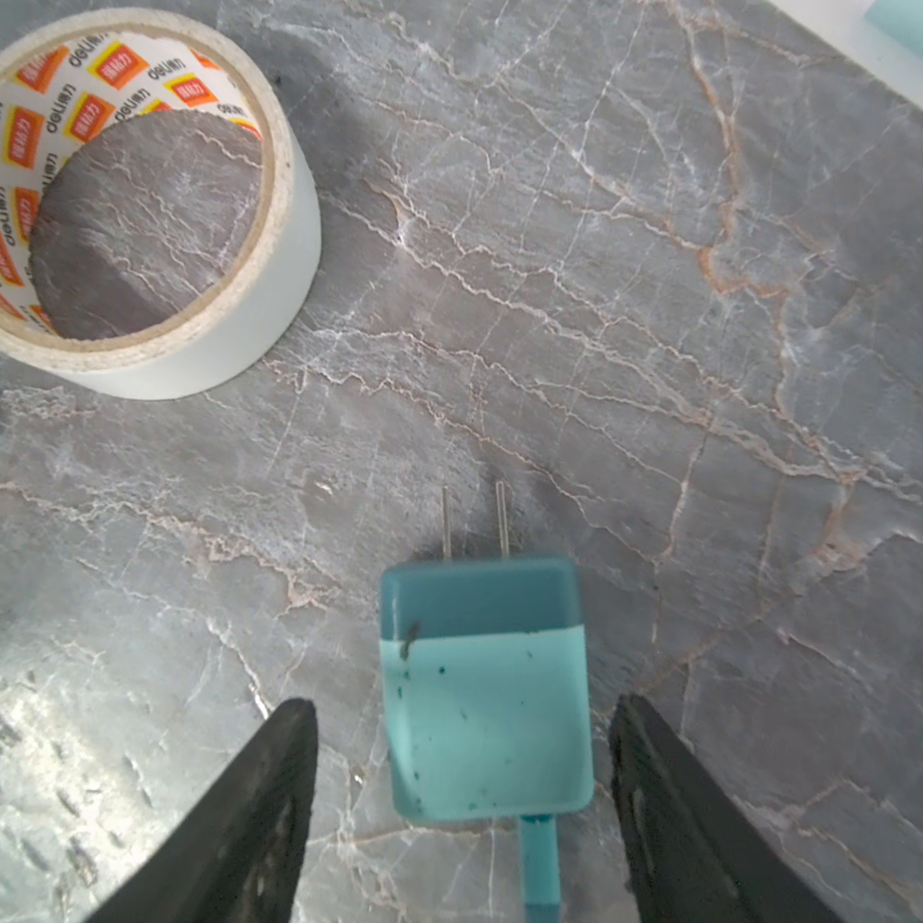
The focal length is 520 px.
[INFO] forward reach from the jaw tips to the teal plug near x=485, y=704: 1 centimetre.
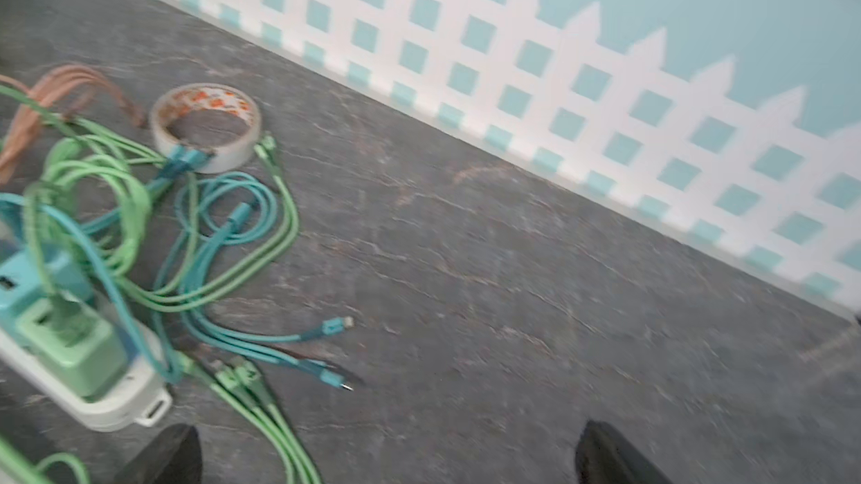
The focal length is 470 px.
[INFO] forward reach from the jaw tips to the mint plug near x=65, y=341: 11 centimetres.
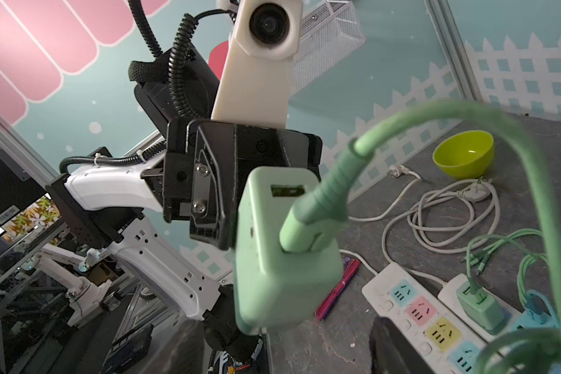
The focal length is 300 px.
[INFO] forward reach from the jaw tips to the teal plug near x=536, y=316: 15 centimetres.
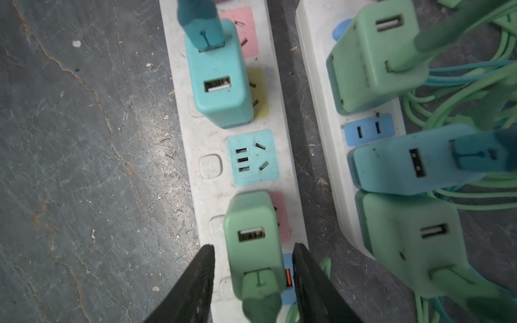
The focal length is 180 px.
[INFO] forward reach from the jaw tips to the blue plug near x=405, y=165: 1 centimetre.
